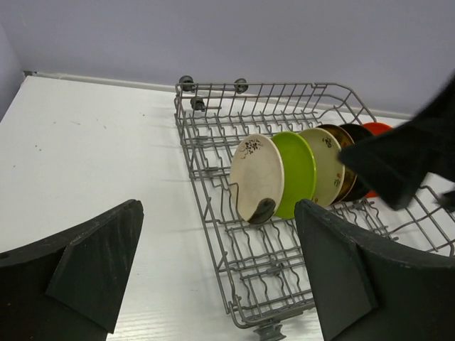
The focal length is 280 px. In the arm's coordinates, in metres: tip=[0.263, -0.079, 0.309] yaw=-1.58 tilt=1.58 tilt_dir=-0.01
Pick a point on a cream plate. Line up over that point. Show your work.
Cream plate: pixel (324, 145)
Going straight down, the gripper lands at: (182, 321)
Error right in the image ~ 0.208 m
Error up in the image ~ 0.257 m
Image right, in the arm's axes = (cos(yaw), sin(yaw)) = (cos(-1.58), sin(-1.58)) = (-0.009, -1.000)
Image up, in the arm's axes = (-sin(yaw), cos(yaw)) = (1.000, -0.009)
Move = error right * image right + error up * image up = 0.208 * (-0.009, -1.000) + 0.257 * (1.000, -0.009) = (0.255, -0.210) m
Target = tip + move = (0.263, -0.079) + (0.255, -0.210) = (0.518, -0.289) m
Distance to move = sqrt(0.255**2 + (-0.210)**2) = 0.330 m
Lined up before moving (within 0.02 m)? 0.330 >= 0.02, so no
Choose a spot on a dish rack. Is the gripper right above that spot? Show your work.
Dish rack: pixel (258, 261)
Going straight down, the gripper lands at: (182, 321)
Error right in the image ~ 0.112 m
Error up in the image ~ 0.093 m
Image right, in the arm's axes = (cos(yaw), sin(yaw)) = (cos(-1.58), sin(-1.58)) = (-0.009, -1.000)
Image up, in the arm's axes = (-sin(yaw), cos(yaw)) = (1.000, -0.009)
Move = error right * image right + error up * image up = 0.112 * (-0.009, -1.000) + 0.093 * (1.000, -0.009) = (0.092, -0.113) m
Target = tip + move = (0.263, -0.079) + (0.092, -0.113) = (0.355, -0.192) m
Distance to move = sqrt(0.092**2 + (-0.113)**2) = 0.146 m
Lined up (within 0.02 m)? 0.146 >= 0.02, so no
